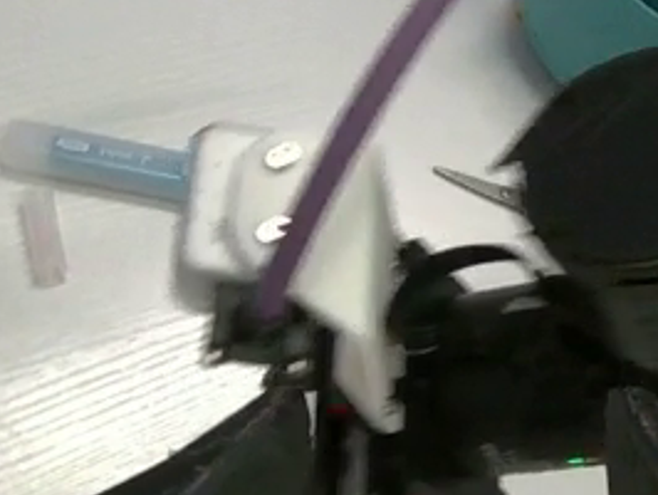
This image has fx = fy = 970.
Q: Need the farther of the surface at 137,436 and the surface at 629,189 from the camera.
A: The surface at 137,436.
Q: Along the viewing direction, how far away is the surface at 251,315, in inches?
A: 8.6 in.
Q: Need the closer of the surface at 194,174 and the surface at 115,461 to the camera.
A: The surface at 194,174.
